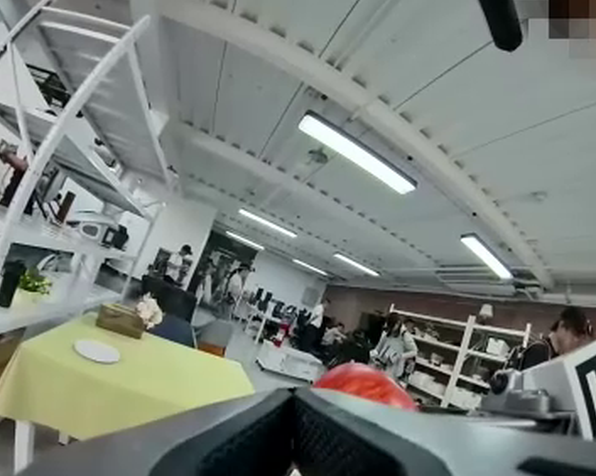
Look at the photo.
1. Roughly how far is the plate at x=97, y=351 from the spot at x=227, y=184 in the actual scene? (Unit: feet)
about 14.9 feet
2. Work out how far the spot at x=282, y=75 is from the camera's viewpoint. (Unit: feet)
about 6.8 feet
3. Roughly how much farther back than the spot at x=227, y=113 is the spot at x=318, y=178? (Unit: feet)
about 2.4 feet
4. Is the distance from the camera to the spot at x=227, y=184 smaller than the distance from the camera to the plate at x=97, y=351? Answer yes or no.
no
